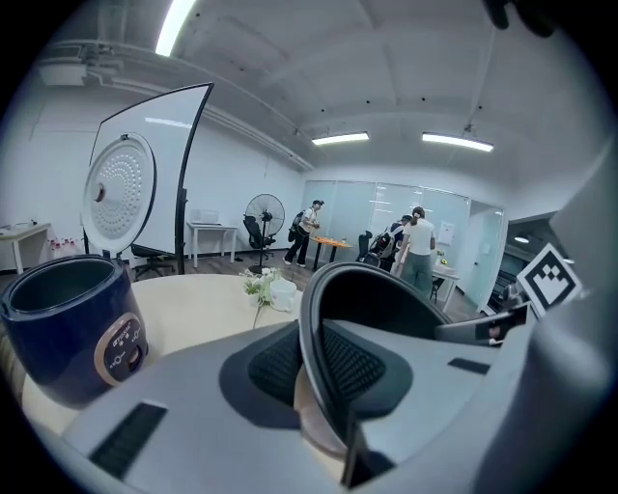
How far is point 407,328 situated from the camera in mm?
161

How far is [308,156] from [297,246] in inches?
115.29

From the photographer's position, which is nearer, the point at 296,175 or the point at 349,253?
the point at 349,253

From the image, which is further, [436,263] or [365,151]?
[365,151]

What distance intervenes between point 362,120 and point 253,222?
3.313m

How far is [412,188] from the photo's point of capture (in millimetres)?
2764

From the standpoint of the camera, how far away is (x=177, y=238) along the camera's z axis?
54.3 cm

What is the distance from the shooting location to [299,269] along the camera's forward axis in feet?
10.399

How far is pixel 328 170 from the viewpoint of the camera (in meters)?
3.914

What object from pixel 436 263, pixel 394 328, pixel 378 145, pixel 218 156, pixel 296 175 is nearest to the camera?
pixel 394 328

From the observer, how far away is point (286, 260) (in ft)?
11.332

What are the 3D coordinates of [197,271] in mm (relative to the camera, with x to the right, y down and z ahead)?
(-1841, 380, 2060)

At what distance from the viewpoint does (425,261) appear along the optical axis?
155.6 cm

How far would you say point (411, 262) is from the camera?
5.468ft

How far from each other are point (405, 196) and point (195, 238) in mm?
4309

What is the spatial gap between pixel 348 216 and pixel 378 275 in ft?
12.198

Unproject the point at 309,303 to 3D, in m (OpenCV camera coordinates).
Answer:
(0.001, 0.042, 0.107)

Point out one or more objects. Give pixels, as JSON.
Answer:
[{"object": "rice cooker", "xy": [70, 323]}]
